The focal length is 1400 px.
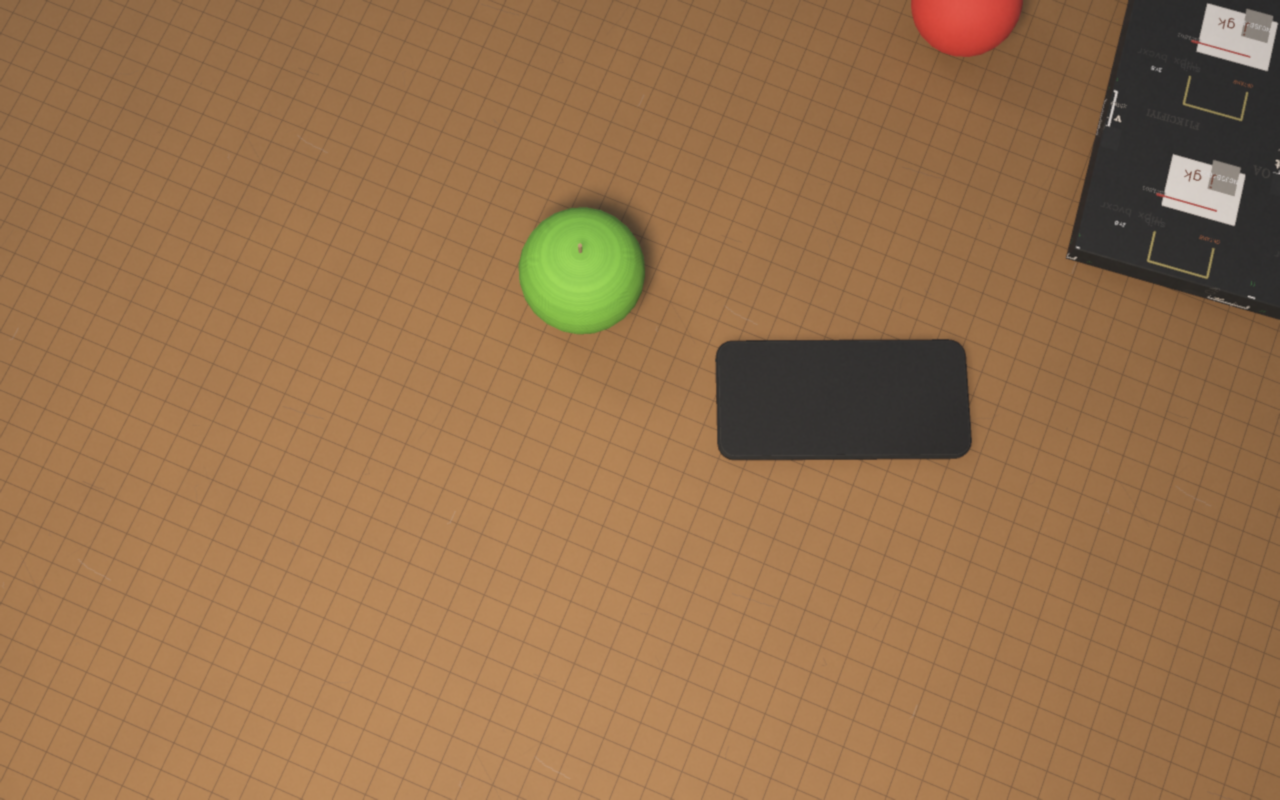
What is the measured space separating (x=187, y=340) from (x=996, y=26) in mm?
553

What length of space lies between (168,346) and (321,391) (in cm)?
10.3

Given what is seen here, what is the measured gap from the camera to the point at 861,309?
900mm

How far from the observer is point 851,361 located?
34.77 inches

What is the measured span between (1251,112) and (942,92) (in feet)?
0.655

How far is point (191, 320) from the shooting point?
892 millimetres

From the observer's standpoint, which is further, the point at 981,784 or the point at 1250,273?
the point at 1250,273

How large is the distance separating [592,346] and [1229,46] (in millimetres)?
467

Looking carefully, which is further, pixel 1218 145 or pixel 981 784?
pixel 1218 145

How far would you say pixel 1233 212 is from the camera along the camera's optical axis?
2.947 feet

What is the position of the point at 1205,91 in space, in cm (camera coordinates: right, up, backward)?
(37.2, 20.3, -91.8)

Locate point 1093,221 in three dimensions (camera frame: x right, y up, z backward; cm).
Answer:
(29.0, 11.4, -89.6)

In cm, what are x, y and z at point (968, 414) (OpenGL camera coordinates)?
(20.6, -0.9, -87.6)

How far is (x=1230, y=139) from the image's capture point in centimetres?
91.1

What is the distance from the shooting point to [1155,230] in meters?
0.895

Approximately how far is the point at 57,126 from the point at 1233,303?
0.775 meters

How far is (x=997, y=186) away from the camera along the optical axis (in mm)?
922

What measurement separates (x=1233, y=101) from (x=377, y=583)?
63.3 cm

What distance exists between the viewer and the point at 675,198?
0.917 metres

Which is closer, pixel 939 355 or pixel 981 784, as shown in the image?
pixel 981 784

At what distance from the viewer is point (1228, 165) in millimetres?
906
